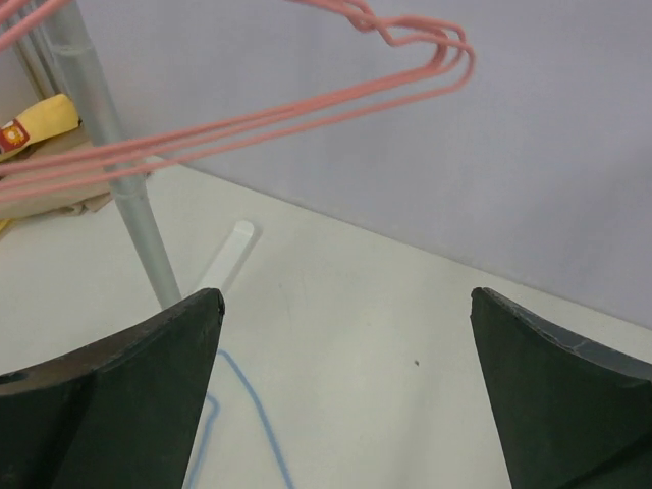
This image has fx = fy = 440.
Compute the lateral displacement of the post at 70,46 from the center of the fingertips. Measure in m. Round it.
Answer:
Around 0.16 m left.
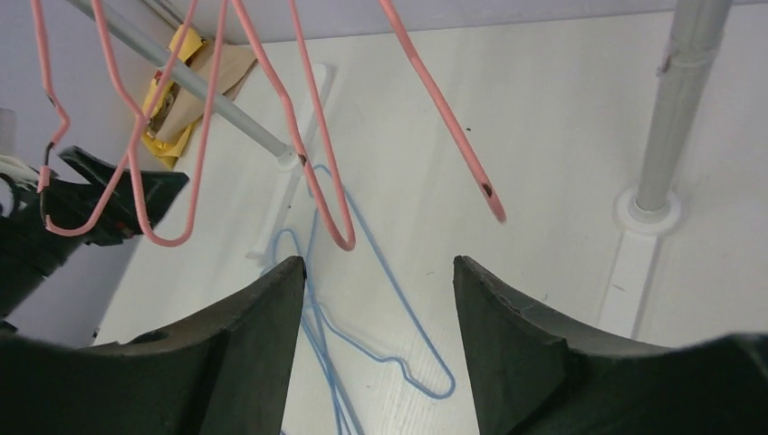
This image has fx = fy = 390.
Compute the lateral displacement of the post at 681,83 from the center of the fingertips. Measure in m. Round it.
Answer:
Around 0.17 m right.
